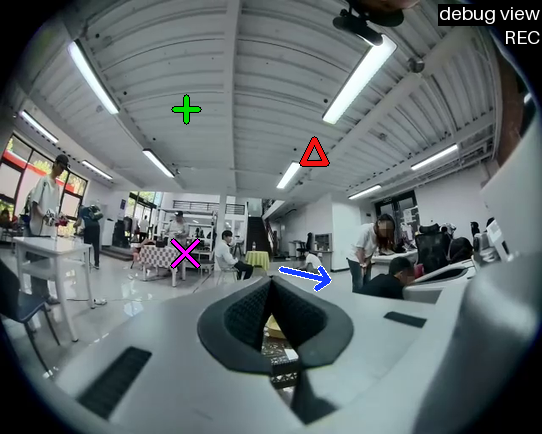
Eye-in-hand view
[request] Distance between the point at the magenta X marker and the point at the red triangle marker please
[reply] around 11.9 feet
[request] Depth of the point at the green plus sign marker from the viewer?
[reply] around 4.7 feet
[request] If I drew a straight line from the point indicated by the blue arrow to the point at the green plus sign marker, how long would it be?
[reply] around 14.8 feet
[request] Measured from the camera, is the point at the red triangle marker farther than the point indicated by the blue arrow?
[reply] nope
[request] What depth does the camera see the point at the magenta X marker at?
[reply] around 8.5 feet
